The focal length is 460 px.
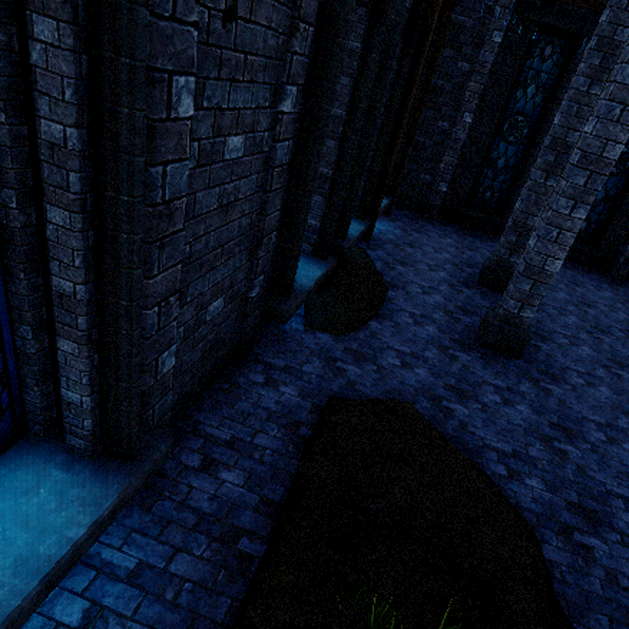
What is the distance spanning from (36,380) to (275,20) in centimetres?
323

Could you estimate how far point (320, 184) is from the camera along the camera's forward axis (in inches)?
278

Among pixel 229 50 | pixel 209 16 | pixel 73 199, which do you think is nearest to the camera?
pixel 73 199

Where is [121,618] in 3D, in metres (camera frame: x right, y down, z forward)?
(-1.27, 2.01, 2.91)

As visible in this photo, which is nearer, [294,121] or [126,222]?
[126,222]

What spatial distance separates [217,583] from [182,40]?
11.5ft

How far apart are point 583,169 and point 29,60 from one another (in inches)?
253

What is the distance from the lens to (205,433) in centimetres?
453

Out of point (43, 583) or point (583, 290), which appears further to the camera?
point (583, 290)

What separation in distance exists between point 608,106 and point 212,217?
5.35 meters

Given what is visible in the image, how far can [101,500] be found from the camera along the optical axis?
297cm

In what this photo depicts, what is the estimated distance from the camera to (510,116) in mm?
13519

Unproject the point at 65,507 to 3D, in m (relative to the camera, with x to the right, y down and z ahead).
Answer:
(-1.56, 1.23, 2.86)

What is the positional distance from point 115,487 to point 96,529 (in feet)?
0.93

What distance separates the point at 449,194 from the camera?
14587 millimetres

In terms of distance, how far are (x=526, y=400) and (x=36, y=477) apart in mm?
5964

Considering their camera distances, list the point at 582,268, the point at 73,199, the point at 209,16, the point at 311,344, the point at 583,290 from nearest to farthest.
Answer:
the point at 73,199
the point at 209,16
the point at 311,344
the point at 583,290
the point at 582,268

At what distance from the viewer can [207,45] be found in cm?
310

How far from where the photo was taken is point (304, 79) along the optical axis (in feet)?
16.0

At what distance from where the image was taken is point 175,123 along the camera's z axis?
2.92m

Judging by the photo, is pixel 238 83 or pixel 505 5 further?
pixel 505 5

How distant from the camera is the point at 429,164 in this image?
561 inches

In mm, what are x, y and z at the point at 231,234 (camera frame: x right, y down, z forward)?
(-757, -714, 4383)
